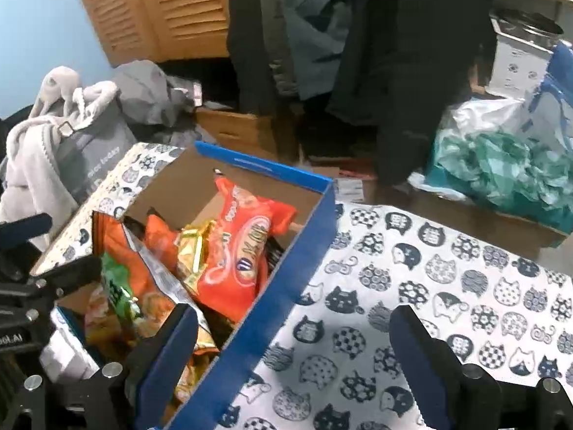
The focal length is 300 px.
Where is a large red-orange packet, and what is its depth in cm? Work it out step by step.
Pixel: (248, 218)
Opposite edges: (208, 305), (255, 196)
Apparent size = √((255 − 208)² + (305 − 196)²) = 119 px
Physical size ≈ 12.1 cm
Depth = focal length × physical size ÷ apparent size = 300 × 12.1 ÷ 119 = 30.5 cm
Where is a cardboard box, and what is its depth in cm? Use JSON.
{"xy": [183, 192], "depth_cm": 43.1}
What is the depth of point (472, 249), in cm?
35.4
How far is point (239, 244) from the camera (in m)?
0.285
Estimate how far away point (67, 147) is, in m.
0.491
